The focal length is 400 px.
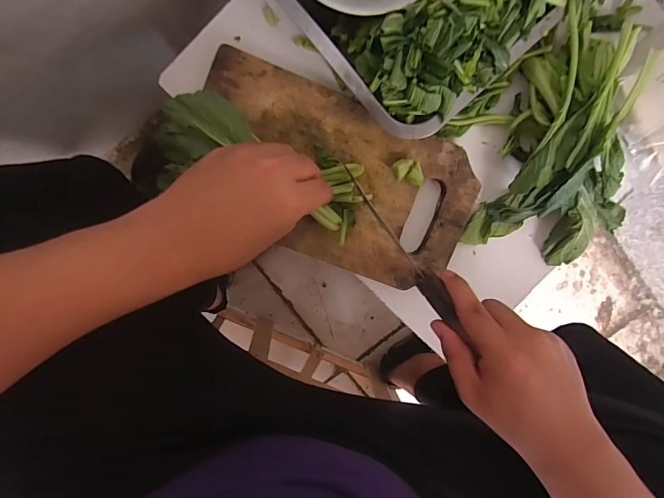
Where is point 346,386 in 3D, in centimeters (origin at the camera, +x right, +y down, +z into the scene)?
(2.8, 27.6, 80.7)

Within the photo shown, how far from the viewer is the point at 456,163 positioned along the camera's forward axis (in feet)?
1.308

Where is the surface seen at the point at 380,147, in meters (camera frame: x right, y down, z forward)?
(0.048, -0.099, 0.393)

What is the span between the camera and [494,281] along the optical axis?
441mm

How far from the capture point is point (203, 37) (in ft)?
1.213

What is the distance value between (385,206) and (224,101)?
0.178 metres

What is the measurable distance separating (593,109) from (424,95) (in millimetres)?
152

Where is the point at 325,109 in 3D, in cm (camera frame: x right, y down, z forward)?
(-0.6, -13.2, 38.1)

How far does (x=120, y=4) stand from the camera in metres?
0.389

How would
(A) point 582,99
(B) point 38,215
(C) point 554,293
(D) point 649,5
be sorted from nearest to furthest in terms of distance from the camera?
(A) point 582,99
(D) point 649,5
(B) point 38,215
(C) point 554,293

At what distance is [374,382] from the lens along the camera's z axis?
72.2 cm

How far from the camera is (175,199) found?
278 mm

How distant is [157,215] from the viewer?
27.2 centimetres

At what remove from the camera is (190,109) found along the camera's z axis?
362 millimetres

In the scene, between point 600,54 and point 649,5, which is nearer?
point 600,54

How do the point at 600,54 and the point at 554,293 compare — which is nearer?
the point at 600,54

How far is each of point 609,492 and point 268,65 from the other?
441mm

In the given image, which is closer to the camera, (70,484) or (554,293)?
(70,484)

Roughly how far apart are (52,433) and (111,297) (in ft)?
0.703

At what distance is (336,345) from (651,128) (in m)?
0.594

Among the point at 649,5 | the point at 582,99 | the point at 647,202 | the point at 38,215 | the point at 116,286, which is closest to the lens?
the point at 116,286

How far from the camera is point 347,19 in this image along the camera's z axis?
14.17 inches

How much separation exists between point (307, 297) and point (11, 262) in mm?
566
